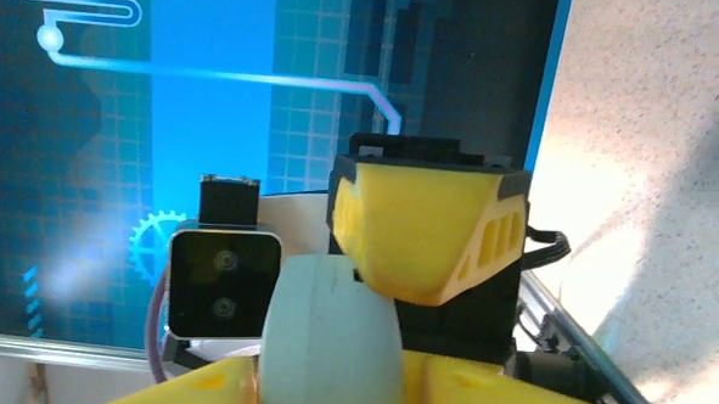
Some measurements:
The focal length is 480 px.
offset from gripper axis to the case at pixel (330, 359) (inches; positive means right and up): [-0.1, 0.6]
